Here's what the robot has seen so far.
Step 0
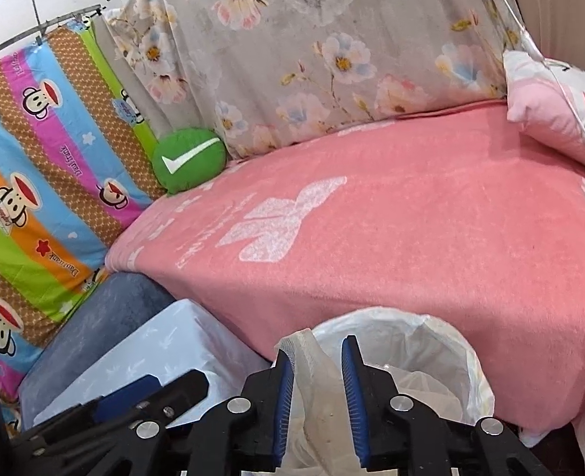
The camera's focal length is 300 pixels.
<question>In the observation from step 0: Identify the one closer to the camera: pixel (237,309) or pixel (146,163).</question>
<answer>Pixel (237,309)</answer>
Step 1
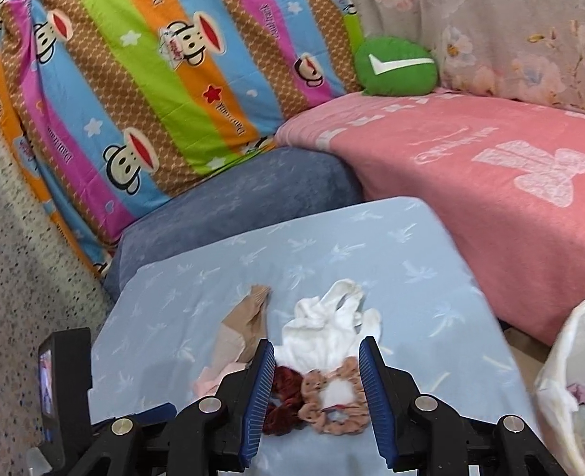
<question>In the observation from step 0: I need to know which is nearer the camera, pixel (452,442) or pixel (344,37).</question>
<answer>Pixel (452,442)</answer>
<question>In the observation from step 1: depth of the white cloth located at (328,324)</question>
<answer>About 302 millimetres</answer>
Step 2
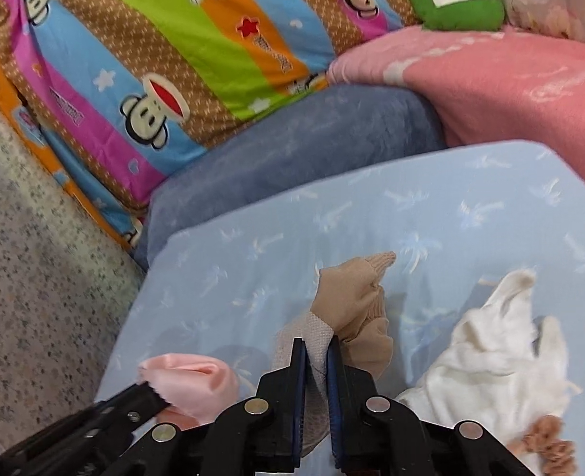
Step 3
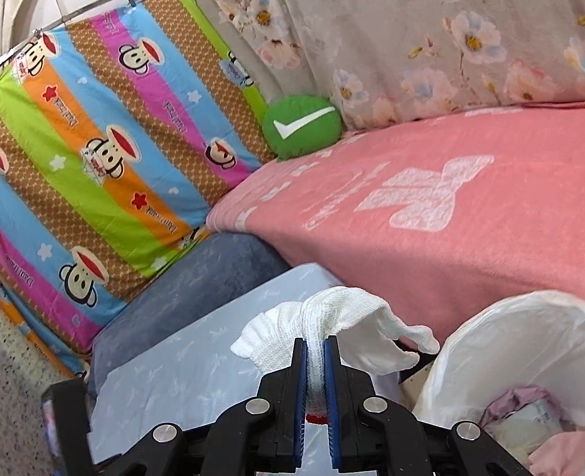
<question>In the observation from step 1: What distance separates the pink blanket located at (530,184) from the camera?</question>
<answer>About 355 millimetres</answer>
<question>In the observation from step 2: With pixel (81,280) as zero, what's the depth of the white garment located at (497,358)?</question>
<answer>About -563 millimetres</answer>
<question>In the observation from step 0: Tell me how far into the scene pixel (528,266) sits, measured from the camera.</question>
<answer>About 247 millimetres</answer>
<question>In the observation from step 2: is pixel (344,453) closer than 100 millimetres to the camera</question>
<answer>Yes</answer>
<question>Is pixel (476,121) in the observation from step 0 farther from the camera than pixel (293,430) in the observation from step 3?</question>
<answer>Yes</answer>
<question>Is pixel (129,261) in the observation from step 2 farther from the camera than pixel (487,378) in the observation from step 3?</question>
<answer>Yes</answer>
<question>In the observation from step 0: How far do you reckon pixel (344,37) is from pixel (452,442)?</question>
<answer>About 925 millimetres</answer>
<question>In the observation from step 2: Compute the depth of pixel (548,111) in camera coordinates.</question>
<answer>About 274 millimetres</answer>
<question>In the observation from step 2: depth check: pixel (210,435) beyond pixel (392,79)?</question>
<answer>No</answer>
